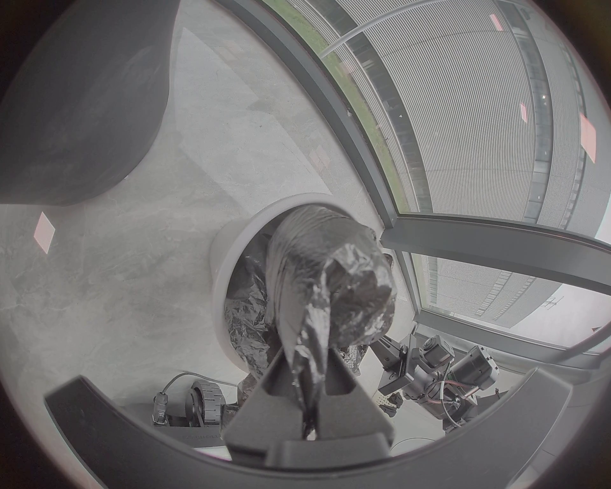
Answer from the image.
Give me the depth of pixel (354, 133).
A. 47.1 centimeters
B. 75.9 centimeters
A.

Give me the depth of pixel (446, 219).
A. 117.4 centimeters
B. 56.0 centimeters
B.

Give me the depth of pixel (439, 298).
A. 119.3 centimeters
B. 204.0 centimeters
A.

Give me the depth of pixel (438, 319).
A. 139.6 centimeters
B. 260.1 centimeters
A.

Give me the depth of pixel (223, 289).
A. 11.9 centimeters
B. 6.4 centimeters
A.

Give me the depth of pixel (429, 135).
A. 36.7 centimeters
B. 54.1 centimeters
A.

